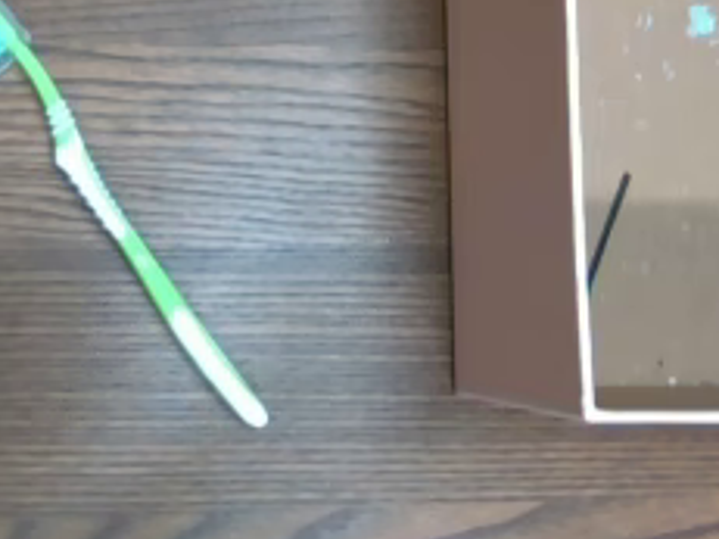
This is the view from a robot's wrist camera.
- What is the distance between the camera and the surface at (571, 244) (inches)?
- 11.1 inches from the camera.
- What is the distance between the camera and the surface at (191, 213) (inches)?
- 13.9 inches from the camera.
- What is the distance between the camera and the green toothbrush located at (122, 225) (inches)?
- 13.3 inches from the camera.
- What is the distance between the camera and the surface at (135, 412) (inches)?
- 13.5 inches from the camera.
- What is the distance between the camera and the surface at (244, 506) (inches)?
- 13.8 inches from the camera.
- What is the distance between the camera and the surface at (163, 369) (inches)?
- 13.7 inches from the camera.
- i need the depth for the surface at (440, 182)
I need it in inches.
- Looks like 14.8 inches.
- What's the camera depth reading for the surface at (297, 85) (inches)?
- Depth: 14.3 inches.
